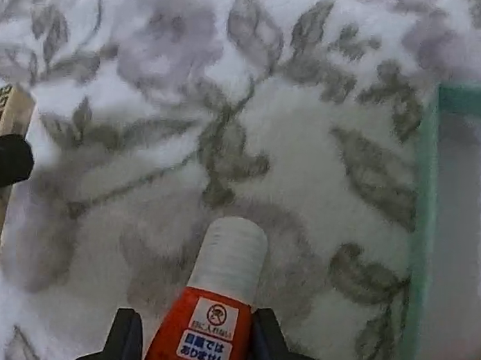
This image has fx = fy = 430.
Before the grasp: does the white cap fit within a 5 centimetres grip aperture?
A) Yes B) No
A) Yes
depth from camera for the white cap
A) 6.5 centimetres B) 12.9 centimetres
B) 12.9 centimetres
